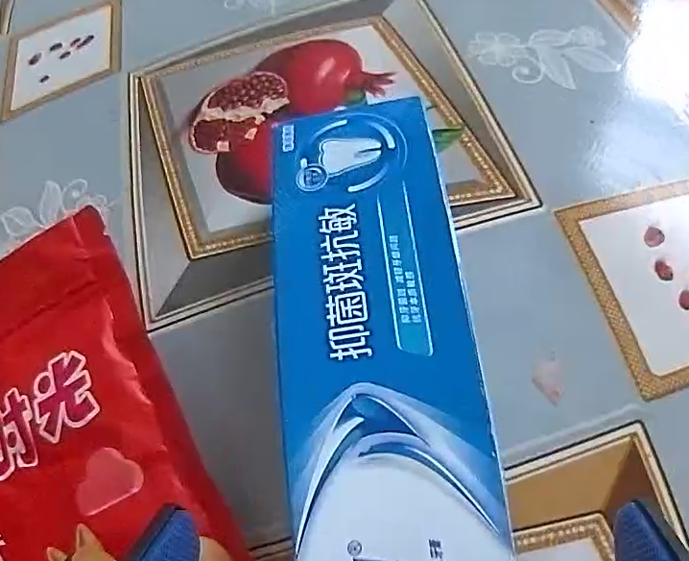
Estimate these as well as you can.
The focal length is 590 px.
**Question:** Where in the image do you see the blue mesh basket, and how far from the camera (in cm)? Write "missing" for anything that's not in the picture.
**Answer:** missing

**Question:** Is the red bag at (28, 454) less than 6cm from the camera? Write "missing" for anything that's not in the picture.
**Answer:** no

